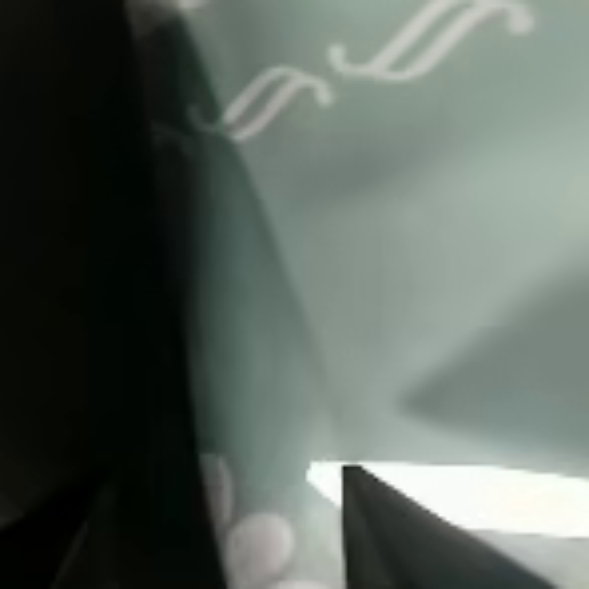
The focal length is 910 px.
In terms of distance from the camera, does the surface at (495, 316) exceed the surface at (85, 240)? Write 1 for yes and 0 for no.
0

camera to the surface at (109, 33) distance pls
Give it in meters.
0.172

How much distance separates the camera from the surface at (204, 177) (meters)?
0.180

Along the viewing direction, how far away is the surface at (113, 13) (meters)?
0.171

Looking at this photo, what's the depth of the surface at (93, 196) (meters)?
0.182

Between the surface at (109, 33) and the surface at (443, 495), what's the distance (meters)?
0.109

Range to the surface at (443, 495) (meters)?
0.179

